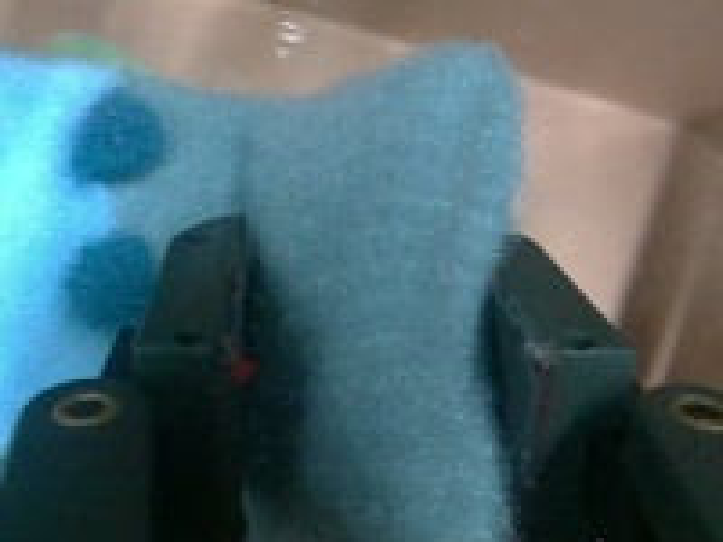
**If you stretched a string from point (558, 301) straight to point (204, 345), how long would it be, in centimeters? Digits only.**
4

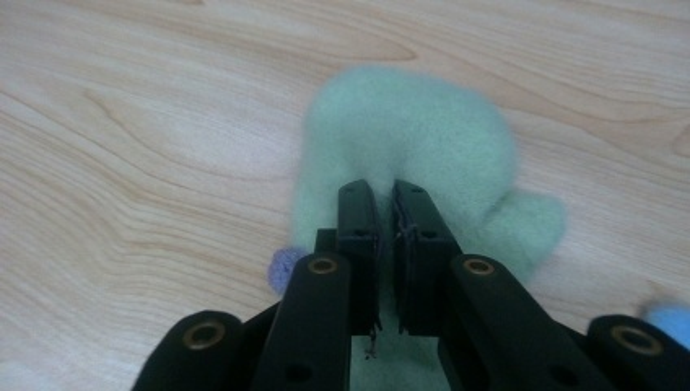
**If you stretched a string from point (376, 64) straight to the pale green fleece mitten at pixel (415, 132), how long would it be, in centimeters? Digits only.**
7

